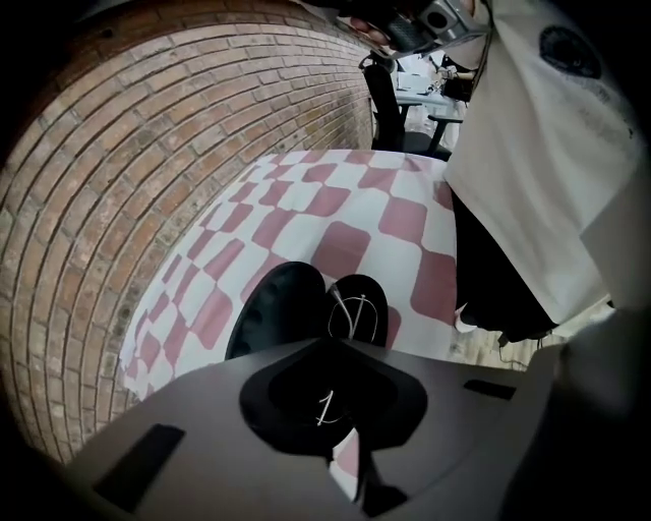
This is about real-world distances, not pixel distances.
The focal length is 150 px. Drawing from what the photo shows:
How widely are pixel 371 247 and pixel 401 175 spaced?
185 millimetres

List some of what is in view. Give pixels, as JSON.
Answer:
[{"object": "glasses case", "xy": [272, 317]}]

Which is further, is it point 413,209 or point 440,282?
point 413,209

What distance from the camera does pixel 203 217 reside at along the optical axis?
0.37m

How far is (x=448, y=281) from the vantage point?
156 mm

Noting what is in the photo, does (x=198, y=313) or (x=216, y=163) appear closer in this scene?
(x=198, y=313)

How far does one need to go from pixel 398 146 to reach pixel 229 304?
1.20 metres

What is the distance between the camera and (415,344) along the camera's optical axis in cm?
13.6

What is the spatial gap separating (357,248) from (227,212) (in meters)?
0.34

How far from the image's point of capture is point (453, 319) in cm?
13.6

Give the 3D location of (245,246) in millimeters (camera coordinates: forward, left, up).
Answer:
(256, 142, 29)

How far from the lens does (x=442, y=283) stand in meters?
0.16

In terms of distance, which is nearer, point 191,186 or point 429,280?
point 429,280

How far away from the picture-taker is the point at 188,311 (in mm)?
215

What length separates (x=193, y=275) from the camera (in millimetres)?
257

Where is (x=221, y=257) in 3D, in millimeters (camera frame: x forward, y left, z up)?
(258, 197, 9)

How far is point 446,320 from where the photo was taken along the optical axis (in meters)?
0.14
